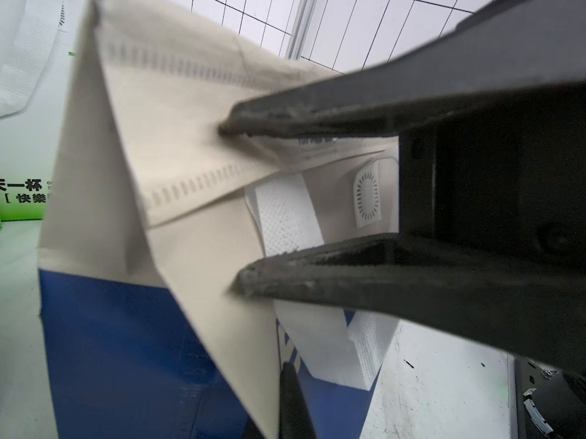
Find the depth of the spot at pixel (511, 73).
approx. 55 millimetres

Distance of the spot at pixel (37, 44) from the lens?
approx. 235 millimetres

the spot at pixel (7, 424) further from lens than the spot at pixel (573, 430)
nope

how far away is the spot at pixel (92, 156) from the camera in this shot
approx. 61 millimetres

